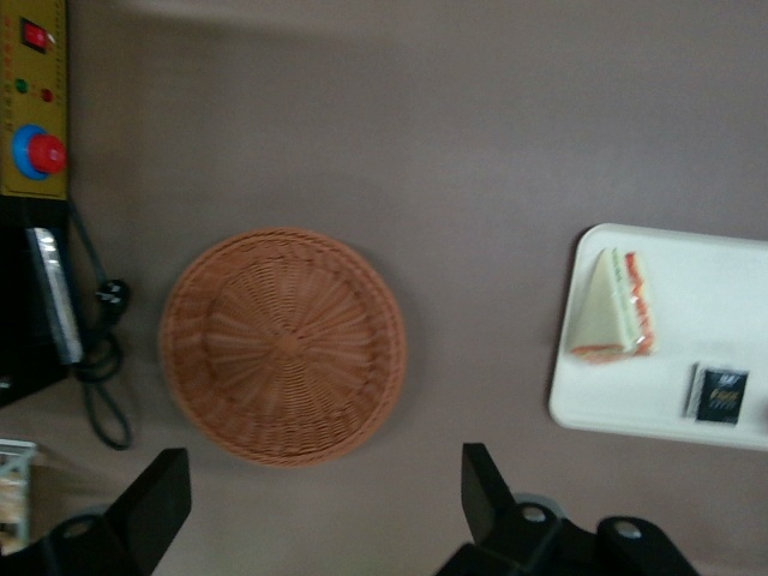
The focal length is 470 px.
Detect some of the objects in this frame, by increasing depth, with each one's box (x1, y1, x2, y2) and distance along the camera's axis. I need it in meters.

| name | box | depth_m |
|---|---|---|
| sandwich wedge | [569, 248, 656, 362] | 0.544 |
| black yellow machine | [0, 0, 131, 449] | 0.550 |
| white tray | [550, 224, 768, 450] | 0.589 |
| round wicker basket | [161, 228, 406, 467] | 0.597 |
| small black packet | [686, 365, 749, 425] | 0.597 |

